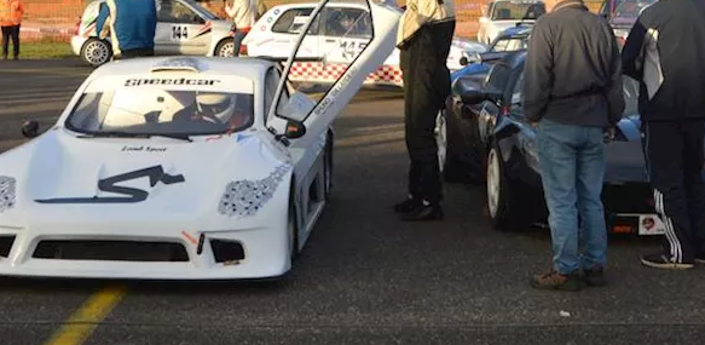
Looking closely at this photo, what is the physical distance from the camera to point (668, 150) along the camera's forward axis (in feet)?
22.6

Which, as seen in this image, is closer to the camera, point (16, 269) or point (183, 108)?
point (16, 269)

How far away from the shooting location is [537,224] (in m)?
7.91

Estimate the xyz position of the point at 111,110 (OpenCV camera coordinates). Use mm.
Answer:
(-1554, -399, 7597)

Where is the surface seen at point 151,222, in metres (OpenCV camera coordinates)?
(-1.04, 0.26, 6.15)

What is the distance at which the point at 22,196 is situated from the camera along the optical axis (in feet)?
21.0

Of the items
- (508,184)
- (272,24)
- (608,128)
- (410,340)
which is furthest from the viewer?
(272,24)

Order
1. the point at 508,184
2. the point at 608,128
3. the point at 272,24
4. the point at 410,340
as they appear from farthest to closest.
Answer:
1. the point at 272,24
2. the point at 508,184
3. the point at 608,128
4. the point at 410,340

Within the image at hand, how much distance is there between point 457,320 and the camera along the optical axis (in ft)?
19.5

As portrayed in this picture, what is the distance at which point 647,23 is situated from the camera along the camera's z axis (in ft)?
22.9

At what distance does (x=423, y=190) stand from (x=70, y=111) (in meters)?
2.52

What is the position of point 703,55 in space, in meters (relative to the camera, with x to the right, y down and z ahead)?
(2.03, -0.68, 6.83)

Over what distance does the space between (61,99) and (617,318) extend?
12523 millimetres

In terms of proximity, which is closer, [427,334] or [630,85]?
[427,334]

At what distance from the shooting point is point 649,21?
697 cm

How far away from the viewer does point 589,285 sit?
658cm

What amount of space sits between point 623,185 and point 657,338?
2.00 meters

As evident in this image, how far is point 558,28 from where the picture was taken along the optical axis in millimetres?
6476

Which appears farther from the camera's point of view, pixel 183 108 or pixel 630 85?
pixel 630 85

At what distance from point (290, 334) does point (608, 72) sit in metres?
2.29

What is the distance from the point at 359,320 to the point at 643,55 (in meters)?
2.40

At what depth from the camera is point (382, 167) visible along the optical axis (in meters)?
11.0

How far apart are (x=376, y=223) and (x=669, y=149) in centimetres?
231
